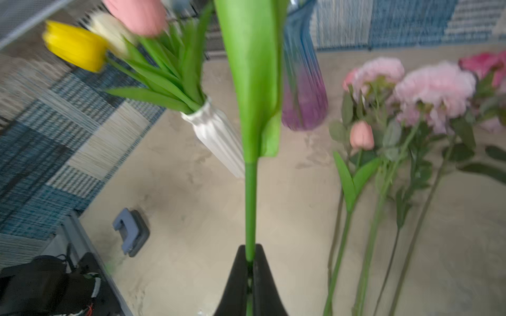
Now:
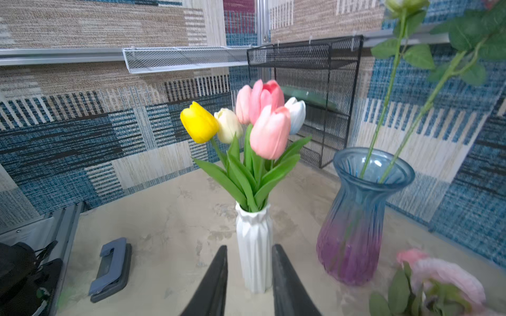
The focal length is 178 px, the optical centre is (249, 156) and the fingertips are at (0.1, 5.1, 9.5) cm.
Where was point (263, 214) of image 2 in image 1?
[207, 108]
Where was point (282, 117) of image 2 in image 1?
out of view
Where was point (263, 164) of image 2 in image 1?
[163, 48]
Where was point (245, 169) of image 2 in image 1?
[161, 71]
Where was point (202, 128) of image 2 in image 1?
[81, 48]
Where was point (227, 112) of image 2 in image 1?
[98, 16]
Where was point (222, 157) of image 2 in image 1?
[130, 73]
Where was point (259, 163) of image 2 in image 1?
[160, 50]
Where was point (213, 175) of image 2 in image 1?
[139, 97]
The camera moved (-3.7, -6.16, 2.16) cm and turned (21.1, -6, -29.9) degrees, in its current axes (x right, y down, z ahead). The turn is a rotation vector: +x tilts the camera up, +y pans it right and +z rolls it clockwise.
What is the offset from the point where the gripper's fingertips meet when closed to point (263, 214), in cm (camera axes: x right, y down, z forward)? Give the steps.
In image 1: (207, 108)
Lens distortion: small, but non-square pixels can throw off triangulation
Depth by eye ≈ 24.8 cm
Right of the camera ≈ 1.8 cm
Down from the camera ≈ 7.5 cm
From the fingertips = (right, down, depth) - fingertips = (1.8, 7.5, 24.8) - (0.1, 5.1, 9.5) = (1.7, 2.4, 15.3) cm
Between the fingers? no
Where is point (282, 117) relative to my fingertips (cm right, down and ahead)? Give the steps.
In image 1: out of view, so can't triangulate
Depth by eye ≈ 14.5 cm
Right of the camera ≈ 2.6 cm
Down from the camera ≈ -3.0 cm
From the fingertips = (right, down, depth) - fingertips = (2.6, -3.0, 14.5) - (0.1, 5.1, 9.5) = (2.5, -8.1, 5.0) cm
Between the fingers? no
